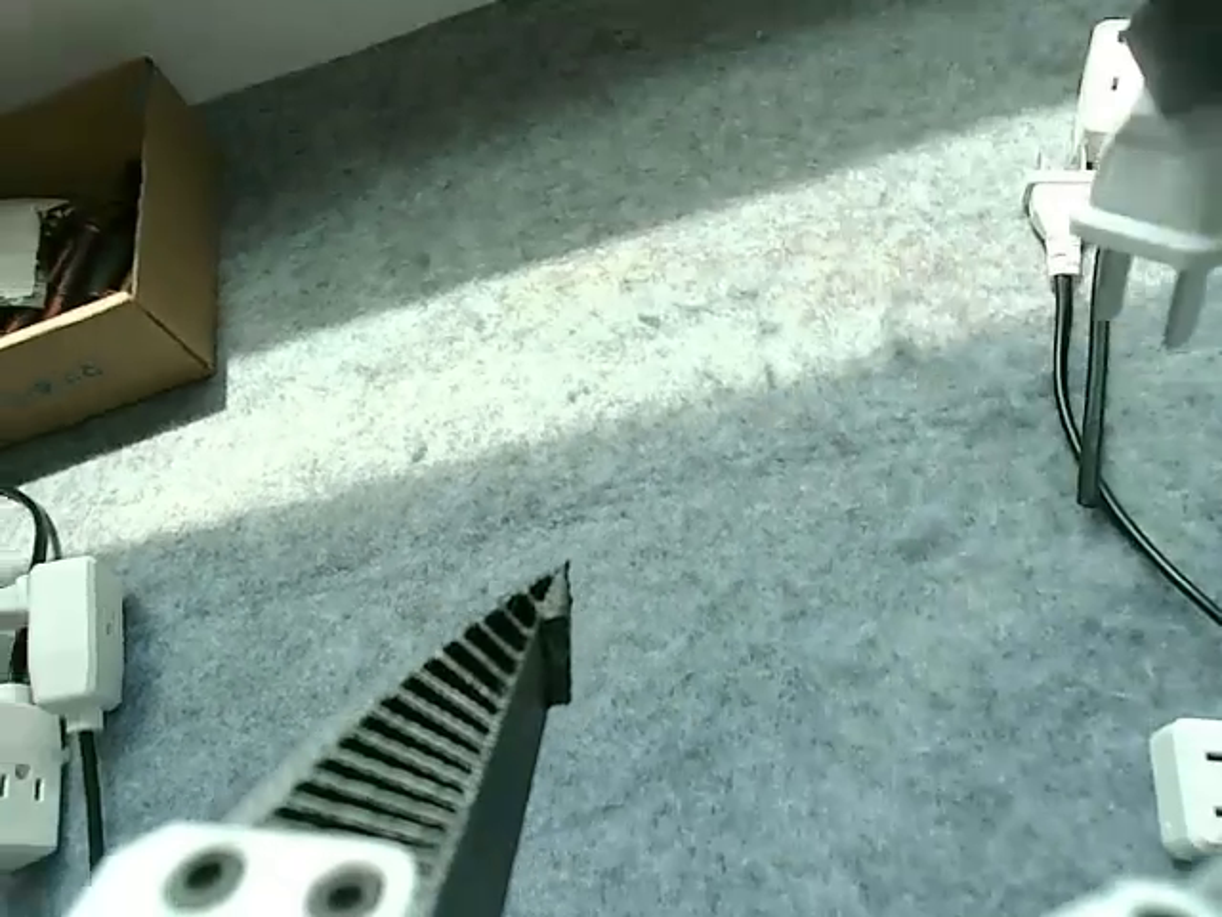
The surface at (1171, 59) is 16 centimeters above the floor.
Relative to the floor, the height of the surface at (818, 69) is 0 centimeters.
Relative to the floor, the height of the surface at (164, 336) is 3 centimeters.
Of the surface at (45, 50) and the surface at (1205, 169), the surface at (45, 50) is lower.
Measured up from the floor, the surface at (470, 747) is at 16 centimeters.
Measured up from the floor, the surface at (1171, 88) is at 15 centimeters.
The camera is 25 centimeters above the floor.
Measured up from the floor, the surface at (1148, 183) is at 14 centimeters.
